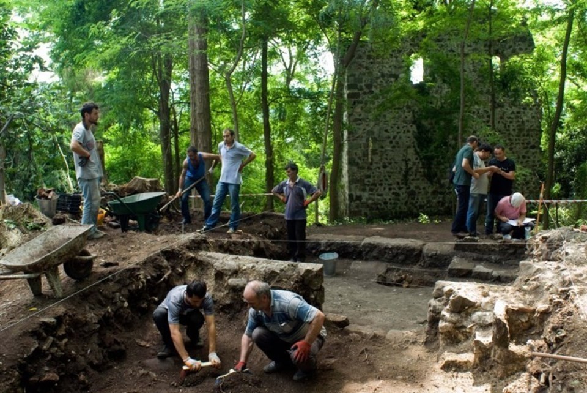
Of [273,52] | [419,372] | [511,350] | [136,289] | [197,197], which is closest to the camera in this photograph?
[511,350]

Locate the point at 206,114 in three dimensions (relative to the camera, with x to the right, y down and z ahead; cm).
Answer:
(-189, -179, 1111)

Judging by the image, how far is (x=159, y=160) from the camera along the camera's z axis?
69.5 feet

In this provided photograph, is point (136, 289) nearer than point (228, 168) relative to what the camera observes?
Yes

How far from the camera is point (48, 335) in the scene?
454 cm

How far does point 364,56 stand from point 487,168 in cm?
939

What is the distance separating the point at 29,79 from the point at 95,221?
324 centimetres

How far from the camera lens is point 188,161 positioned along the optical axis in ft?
28.3

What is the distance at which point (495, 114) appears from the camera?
58.1 feet

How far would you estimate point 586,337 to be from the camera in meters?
3.29

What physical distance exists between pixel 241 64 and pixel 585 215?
444 inches

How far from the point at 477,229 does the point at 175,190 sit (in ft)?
37.4

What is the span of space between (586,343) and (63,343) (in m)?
4.17

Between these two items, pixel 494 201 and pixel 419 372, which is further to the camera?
pixel 494 201

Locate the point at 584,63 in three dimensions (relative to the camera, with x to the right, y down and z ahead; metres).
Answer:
(8.37, -3.80, 14.70)

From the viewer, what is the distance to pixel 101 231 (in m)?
7.51

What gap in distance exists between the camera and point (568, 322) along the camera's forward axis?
3561 millimetres

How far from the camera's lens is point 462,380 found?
4.21m

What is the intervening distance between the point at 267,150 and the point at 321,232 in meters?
6.01

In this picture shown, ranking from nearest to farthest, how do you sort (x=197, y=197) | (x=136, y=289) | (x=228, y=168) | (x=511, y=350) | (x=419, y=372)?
(x=511, y=350), (x=419, y=372), (x=136, y=289), (x=228, y=168), (x=197, y=197)

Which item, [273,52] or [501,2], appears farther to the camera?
[273,52]

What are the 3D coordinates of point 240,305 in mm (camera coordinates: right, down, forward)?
(-611, 1261, 5910)

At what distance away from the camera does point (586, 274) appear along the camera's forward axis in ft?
14.3
